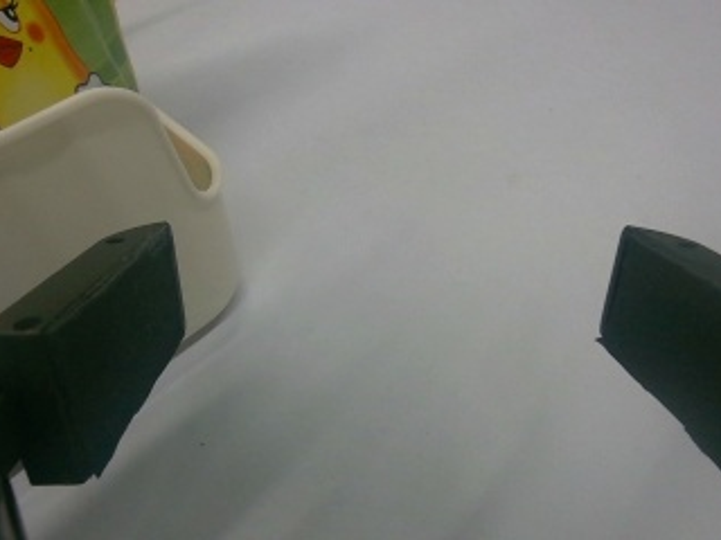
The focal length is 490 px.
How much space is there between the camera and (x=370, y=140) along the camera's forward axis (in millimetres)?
234

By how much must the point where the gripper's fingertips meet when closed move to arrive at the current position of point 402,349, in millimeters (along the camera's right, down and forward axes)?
(8, 30, 50)

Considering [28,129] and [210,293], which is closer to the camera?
[28,129]

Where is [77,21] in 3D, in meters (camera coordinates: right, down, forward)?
(-0.075, -0.066, 0.129)

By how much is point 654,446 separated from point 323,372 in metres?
0.096

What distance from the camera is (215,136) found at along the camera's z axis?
0.246 metres

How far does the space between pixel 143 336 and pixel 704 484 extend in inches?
5.53

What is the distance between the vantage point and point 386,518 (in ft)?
0.411

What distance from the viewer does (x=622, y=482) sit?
12.7 centimetres

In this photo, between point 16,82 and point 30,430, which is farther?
point 16,82

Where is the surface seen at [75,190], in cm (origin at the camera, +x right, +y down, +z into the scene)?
(-5.9, -1.7, 10.2)

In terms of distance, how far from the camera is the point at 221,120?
0.255 metres

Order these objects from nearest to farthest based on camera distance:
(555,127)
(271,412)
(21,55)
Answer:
(21,55) < (271,412) < (555,127)

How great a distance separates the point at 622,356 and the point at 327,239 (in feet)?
0.408

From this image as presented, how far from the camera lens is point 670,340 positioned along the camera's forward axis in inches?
3.07

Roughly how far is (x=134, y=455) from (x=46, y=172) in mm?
86

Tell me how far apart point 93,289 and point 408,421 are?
0.098 meters

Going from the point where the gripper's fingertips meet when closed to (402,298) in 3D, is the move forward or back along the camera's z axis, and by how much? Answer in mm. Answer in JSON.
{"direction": "forward", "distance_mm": 64}

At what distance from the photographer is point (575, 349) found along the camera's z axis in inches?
6.06

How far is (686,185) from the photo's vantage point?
0.201 metres

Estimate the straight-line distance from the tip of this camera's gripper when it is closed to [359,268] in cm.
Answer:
7.4

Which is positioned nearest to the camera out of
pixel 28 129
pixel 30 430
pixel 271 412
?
pixel 30 430

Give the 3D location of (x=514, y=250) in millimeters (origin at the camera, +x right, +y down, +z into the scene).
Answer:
(58, -7, 183)

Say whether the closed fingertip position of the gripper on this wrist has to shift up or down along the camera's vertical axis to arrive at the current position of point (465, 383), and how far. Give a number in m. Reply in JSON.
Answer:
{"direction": "down", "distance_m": 0.039}

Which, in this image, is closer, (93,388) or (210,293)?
(93,388)

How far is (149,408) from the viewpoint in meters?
0.150

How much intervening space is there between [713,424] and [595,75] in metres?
0.240
